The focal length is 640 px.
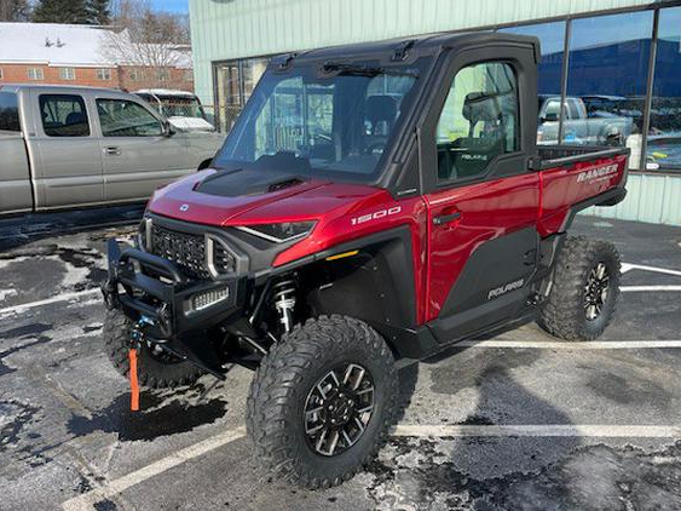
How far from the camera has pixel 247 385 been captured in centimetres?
445

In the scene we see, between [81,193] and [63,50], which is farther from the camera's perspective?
[63,50]

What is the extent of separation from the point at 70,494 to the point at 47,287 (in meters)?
4.18

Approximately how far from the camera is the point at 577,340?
5119 millimetres

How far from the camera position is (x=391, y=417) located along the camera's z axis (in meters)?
3.47

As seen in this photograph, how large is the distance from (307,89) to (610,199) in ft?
9.27

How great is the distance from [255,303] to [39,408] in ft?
6.26

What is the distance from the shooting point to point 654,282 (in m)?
6.83

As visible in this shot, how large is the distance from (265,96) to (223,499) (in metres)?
2.51

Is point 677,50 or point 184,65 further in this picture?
point 184,65

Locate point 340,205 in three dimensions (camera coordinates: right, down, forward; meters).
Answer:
(0.00, -0.25, 3.15)

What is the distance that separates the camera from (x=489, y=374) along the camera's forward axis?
4.56 m

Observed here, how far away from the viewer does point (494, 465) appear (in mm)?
3431

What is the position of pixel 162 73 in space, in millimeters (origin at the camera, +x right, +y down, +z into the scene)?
(-14364, -14711, 52016)

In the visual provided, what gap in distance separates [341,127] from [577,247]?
7.36ft

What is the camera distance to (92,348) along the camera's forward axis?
17.0ft

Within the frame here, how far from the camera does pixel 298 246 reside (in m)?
3.05

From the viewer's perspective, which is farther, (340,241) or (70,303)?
(70,303)

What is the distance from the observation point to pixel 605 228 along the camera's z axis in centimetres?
995

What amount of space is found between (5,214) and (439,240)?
6.79m

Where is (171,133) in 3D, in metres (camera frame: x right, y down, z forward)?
(-2.53, -1.82, 9.61)

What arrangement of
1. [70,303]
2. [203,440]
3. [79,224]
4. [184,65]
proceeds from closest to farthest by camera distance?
[203,440] → [70,303] → [79,224] → [184,65]

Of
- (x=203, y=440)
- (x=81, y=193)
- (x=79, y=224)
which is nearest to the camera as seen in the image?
(x=203, y=440)
